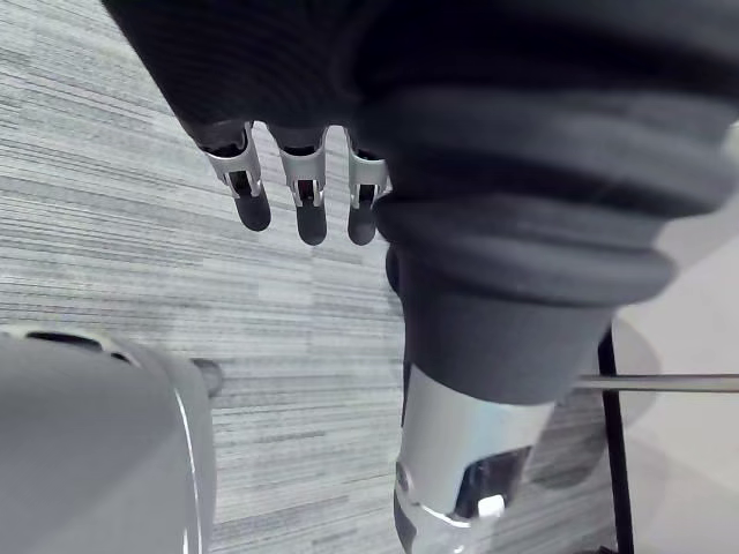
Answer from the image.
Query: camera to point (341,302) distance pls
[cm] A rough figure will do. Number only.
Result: 70
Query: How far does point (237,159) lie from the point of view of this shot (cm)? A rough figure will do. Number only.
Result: 13
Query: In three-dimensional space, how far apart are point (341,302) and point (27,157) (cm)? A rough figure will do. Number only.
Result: 50
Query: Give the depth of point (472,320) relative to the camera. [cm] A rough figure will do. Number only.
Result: 6
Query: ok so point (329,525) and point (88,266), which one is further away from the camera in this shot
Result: point (329,525)
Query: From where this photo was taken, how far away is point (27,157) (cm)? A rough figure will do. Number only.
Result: 46
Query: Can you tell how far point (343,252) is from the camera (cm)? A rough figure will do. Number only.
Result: 72
